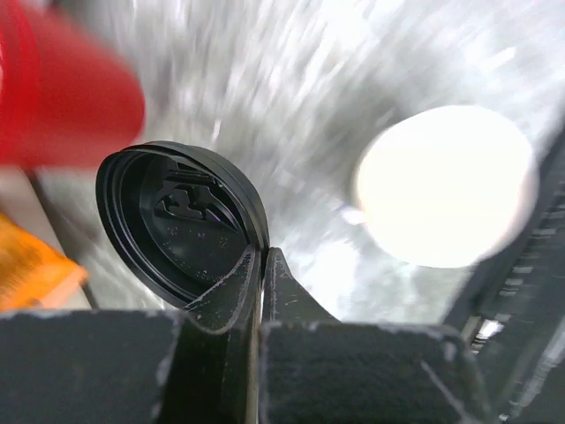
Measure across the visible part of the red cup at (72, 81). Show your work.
True size ≈ 8.7 cm
Opposite edges: (72, 26), (72, 166)
Apparent size = 166 − 26 = 140 px
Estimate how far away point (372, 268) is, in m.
0.30
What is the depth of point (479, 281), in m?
0.31
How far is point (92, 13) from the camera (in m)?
0.28
